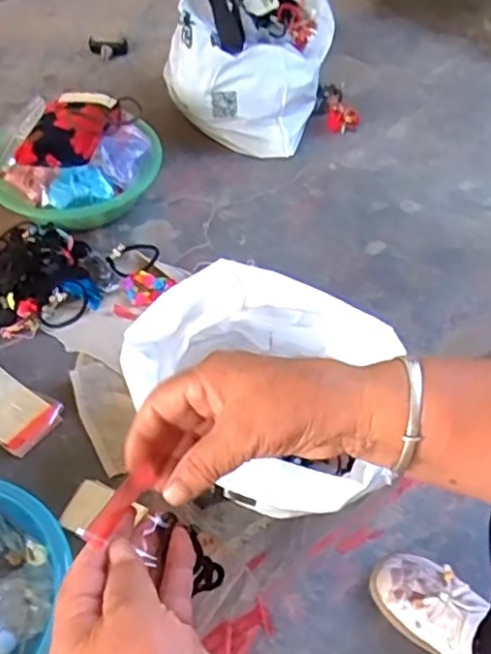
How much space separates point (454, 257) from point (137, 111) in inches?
19.72

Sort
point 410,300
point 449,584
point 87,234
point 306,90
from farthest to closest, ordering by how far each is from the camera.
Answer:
point 306,90
point 87,234
point 410,300
point 449,584

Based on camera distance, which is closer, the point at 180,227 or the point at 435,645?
the point at 435,645

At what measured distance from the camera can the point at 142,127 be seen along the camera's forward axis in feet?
3.054

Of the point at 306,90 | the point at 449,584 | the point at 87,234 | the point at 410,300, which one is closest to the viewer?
the point at 449,584

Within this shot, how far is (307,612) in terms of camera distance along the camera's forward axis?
2.490 ft

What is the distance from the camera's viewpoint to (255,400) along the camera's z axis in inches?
12.42

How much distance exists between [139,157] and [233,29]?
0.273 m

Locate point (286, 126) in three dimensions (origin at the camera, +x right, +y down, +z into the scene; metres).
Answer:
(0.065, -0.318, 1.044)

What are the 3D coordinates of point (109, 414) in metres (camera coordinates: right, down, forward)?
(-0.153, 0.099, 0.720)

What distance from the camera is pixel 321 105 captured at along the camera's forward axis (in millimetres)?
1093

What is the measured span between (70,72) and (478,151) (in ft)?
2.448

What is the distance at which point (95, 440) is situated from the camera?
70.3 centimetres

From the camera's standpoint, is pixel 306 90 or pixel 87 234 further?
pixel 306 90

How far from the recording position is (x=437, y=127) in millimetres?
1105

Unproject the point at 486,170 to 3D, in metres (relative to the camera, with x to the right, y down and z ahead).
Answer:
(0.376, -0.243, 1.013)

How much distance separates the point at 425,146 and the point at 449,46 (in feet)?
1.134

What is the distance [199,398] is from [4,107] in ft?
3.268

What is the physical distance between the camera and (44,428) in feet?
2.251

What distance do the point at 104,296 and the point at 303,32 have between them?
58.4 centimetres

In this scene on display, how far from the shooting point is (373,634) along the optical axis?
2.448 ft

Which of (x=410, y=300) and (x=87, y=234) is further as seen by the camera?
(x=87, y=234)

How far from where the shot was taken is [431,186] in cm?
98.5
